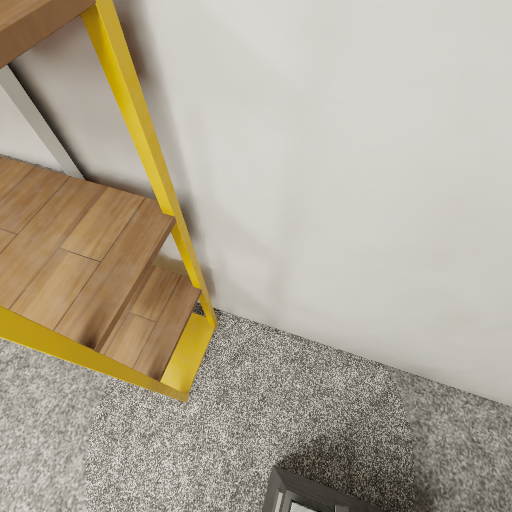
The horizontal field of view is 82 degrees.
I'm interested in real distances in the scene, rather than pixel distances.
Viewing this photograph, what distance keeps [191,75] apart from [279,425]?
5.727ft

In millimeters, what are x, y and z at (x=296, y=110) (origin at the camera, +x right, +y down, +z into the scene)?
(88, -314, 631)

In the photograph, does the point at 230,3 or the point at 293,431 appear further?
the point at 293,431

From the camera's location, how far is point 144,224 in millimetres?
875

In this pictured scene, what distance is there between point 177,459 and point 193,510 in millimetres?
241

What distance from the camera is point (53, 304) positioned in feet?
2.447

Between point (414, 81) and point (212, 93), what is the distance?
41.0 cm

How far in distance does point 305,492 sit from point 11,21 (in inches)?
56.39

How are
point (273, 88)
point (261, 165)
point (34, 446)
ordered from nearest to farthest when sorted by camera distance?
point (273, 88), point (261, 165), point (34, 446)

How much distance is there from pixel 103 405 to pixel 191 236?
123.5 cm

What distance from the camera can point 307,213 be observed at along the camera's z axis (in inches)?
35.32

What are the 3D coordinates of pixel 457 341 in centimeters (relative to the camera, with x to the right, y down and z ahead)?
(88.2, 37.4, 127.8)

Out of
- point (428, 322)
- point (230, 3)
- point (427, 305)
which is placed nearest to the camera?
point (230, 3)

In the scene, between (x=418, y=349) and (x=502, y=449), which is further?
(x=502, y=449)

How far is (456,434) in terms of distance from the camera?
1.672 metres

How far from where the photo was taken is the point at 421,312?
1.171 metres

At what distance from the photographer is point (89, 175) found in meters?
1.122

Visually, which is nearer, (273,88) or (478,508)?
(273,88)

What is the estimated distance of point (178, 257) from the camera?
4.929 feet

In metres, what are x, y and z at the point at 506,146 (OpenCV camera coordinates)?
(0.476, -0.208, 0.555)

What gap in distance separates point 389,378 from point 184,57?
1.951 m

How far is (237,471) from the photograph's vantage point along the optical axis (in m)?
1.573

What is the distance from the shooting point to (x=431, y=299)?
1.070 metres
